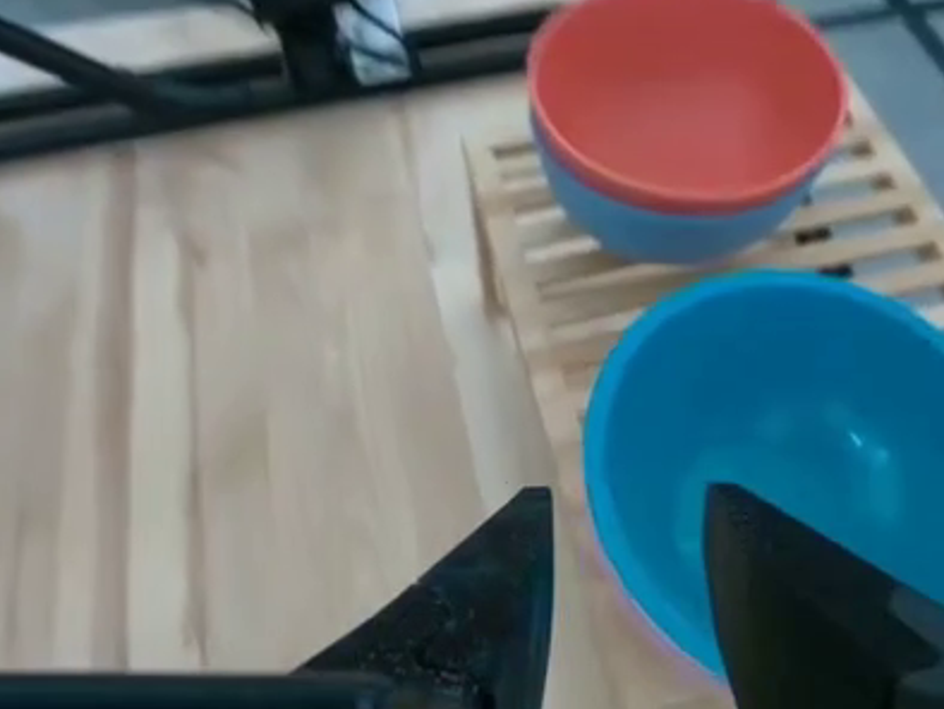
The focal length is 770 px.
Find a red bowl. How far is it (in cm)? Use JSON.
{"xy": [686, 77], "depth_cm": 41.7}
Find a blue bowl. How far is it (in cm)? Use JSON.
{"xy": [782, 389], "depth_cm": 30.1}
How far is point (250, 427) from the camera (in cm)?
55.4
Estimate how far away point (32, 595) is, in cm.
49.3
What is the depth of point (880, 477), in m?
0.278
